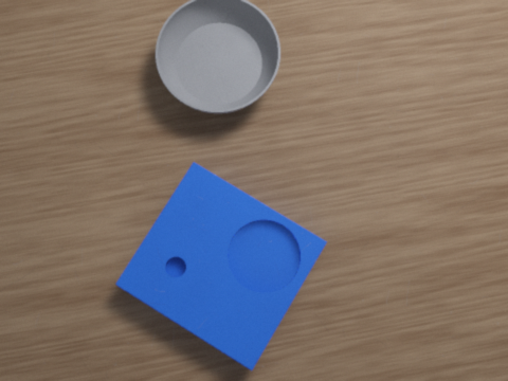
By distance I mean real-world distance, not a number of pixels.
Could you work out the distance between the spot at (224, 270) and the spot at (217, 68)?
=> 5.7 in.
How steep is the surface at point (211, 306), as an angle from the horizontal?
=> 0 degrees.
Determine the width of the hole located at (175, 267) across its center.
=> 0.5 in.
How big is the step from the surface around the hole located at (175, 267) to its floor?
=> 0.3 in.
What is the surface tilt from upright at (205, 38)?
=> 90 degrees.
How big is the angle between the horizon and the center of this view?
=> 80 degrees.
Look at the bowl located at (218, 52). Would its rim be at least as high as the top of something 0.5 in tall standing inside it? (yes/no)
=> Yes.
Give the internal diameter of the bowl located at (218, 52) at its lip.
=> 3.3 in.
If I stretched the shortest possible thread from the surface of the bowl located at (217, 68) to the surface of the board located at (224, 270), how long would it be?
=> 1.4 in.
